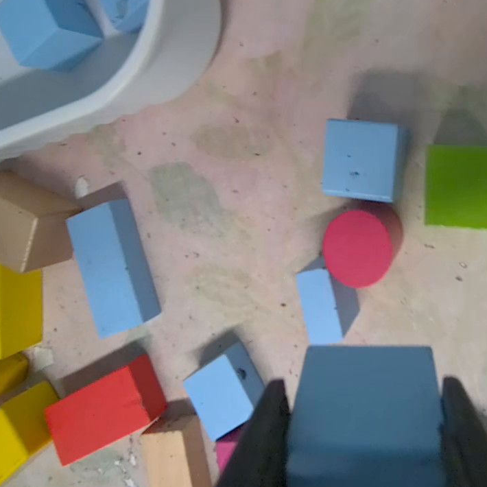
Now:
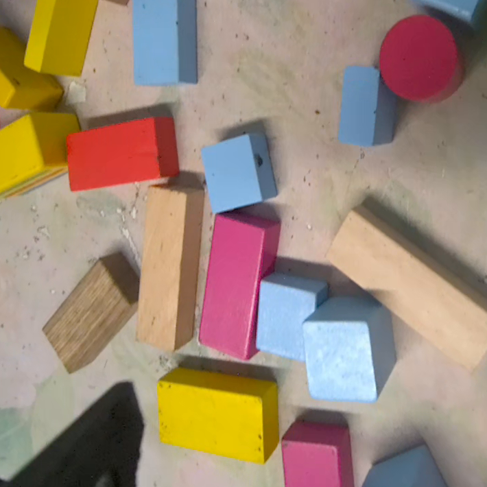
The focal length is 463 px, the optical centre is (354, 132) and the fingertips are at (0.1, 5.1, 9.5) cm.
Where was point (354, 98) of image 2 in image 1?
[311, 294]
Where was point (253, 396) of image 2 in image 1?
out of view
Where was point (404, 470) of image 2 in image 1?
out of view
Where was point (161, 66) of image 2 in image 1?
[122, 314]
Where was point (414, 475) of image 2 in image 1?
out of view
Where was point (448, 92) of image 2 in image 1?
[391, 268]
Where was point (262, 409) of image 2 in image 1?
out of view
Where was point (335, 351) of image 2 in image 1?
out of view
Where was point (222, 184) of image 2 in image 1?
[213, 411]
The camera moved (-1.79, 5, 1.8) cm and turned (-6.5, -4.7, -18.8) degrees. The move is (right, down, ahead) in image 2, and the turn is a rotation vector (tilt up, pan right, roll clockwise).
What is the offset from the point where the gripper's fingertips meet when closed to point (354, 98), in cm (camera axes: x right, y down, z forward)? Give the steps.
In image 1: (311, 294)
Lens distortion: small, but non-square pixels can throw off triangulation
Depth ≈ 18.3 cm
Right of the camera = (x − centre x) × depth / focal length = (354 − 354) × 18.3 / 463 = 0.0 cm
Down from the camera = (y − centre y) × depth / focal length = (98 − 132) × 18.3 / 463 = -1.3 cm
From the fingertips = (right, down, depth) − fingertips = (0.0, -1.3, 18.3) − (0.1, 5.1, 9.5) = (-0.1, -6.4, 8.8) cm
Between the fingers? no
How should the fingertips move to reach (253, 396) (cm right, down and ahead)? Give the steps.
In image 1: out of view, so can't triangulate
Depth ≈ 21.8 cm
Right of the camera ≈ -4.8 cm
Down from the camera ≈ 11.5 cm
From the fingertips = (right, down, depth) − fingertips = (-4.8, 11.5, 21.8) − (0.1, 5.1, 9.5) = (-4.9, 6.4, 12.3) cm
Between the fingers? no
